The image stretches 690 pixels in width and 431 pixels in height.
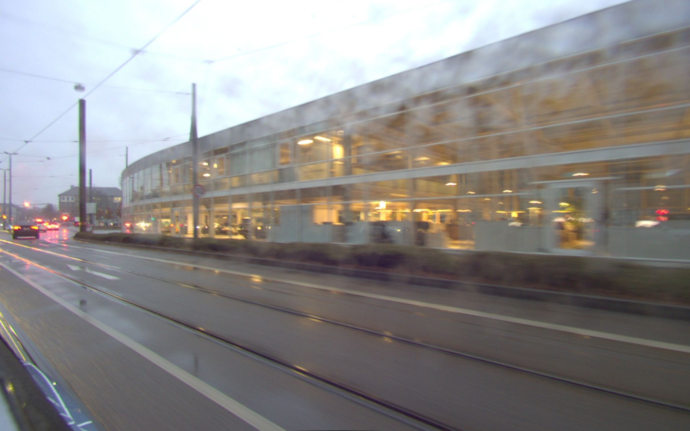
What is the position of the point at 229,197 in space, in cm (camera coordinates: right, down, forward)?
(-694, -101, 2263)

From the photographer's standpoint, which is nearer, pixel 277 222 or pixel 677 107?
pixel 677 107

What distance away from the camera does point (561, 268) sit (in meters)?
6.88

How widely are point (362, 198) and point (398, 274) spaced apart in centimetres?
1028

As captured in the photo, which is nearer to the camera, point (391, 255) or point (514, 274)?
point (514, 274)

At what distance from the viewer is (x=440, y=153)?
2548 cm

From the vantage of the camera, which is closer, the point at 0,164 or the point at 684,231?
the point at 684,231

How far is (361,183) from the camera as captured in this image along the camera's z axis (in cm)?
1564

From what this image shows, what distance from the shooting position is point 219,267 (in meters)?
12.0

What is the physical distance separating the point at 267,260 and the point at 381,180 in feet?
18.9

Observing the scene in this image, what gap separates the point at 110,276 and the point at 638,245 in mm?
14962

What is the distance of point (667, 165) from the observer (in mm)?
24213

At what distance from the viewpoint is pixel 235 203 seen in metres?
24.4

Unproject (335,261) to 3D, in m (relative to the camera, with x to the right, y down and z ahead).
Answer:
(-0.11, 1.32, 10.35)

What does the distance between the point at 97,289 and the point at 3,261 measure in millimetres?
10730

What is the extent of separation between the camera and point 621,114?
9787 millimetres

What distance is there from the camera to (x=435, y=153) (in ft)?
82.1

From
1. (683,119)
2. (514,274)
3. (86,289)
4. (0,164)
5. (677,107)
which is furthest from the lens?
(0,164)

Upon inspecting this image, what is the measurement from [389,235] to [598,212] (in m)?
7.67

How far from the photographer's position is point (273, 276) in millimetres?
12212

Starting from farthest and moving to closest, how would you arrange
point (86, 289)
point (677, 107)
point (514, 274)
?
point (677, 107), point (86, 289), point (514, 274)

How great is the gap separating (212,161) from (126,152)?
38.4 m

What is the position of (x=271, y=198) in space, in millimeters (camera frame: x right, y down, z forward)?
(-3753, -836, 19746)
